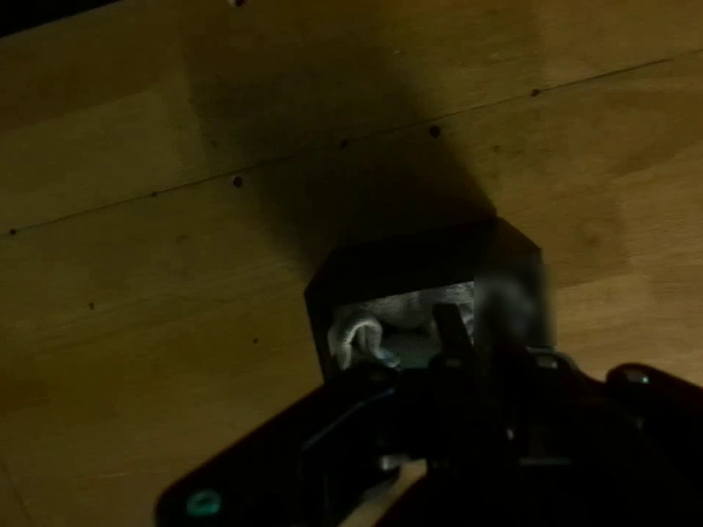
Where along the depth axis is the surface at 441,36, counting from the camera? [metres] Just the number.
0.391

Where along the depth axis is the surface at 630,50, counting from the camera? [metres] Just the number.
0.380

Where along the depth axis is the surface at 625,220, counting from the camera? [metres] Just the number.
0.408

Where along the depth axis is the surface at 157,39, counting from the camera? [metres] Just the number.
0.415

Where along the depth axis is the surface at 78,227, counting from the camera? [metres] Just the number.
0.455

